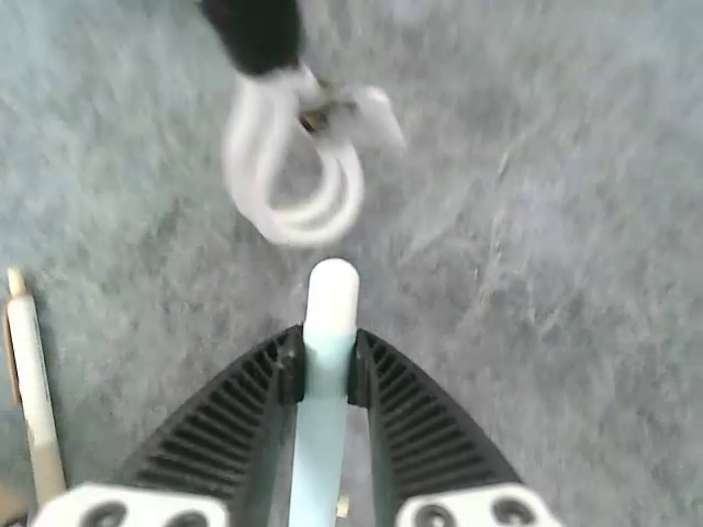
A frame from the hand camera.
* **depth reading for the surface at (392, 464):** 0.089 m
* **sensor-to-pen near (328, 328) distance:** 0.127 m
* **distance from the surface at (144, 435) to the pen near (328, 328):** 0.152 m
* **the surface at (392, 464) distance from the surface at (454, 213):** 0.158 m
* **nearer item, the surface at (325, 400) vs the surface at (425, 46):** the surface at (325, 400)
